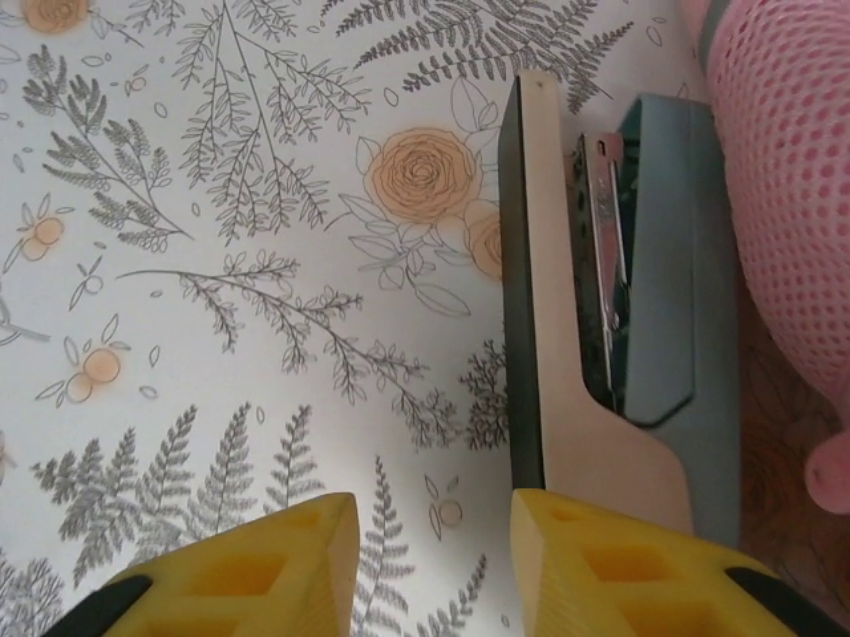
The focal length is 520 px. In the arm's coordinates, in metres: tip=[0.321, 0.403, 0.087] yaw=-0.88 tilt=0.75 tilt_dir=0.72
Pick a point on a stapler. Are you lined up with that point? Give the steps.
Stapler: at (658, 266)
Going straight down, the gripper lands at: (440, 503)
Error right in the image ≈ 0.061 m
Error up in the image ≈ 0.061 m
Image right, in the arm's axes = (cos(yaw), sin(yaw)) = (cos(-0.88), sin(-0.88)) = (0.637, -0.771)
Image up, in the arm's axes = (-sin(yaw), cos(yaw)) = (0.771, 0.637)
Move = error right × image right + error up × image up = 0.061 × (0.637, -0.771) + 0.061 × (0.771, 0.637) = (0.086, -0.008) m
Target = tip + move = (0.321, 0.403) + (0.086, -0.008) = (0.407, 0.395) m
Length of the move = √(0.086² + (-0.008)²) = 0.086 m
Lined up (within 0.02 m)? 0.086 ≥ 0.02, so no
